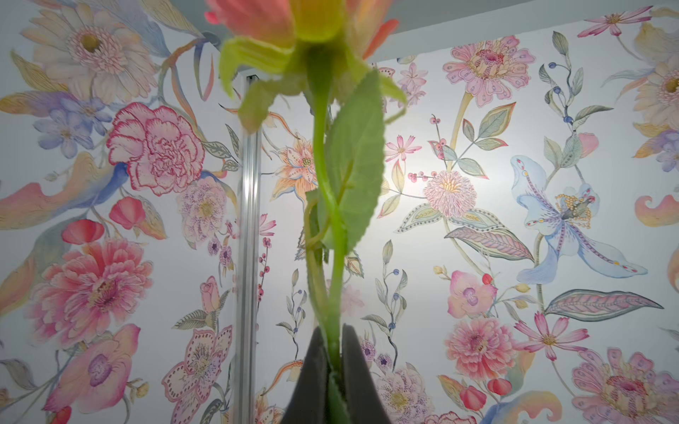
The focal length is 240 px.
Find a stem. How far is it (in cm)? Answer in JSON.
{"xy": [468, 96], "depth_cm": 51.8}
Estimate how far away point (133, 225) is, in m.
0.362
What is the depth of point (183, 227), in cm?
44.2
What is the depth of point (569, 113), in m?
0.463
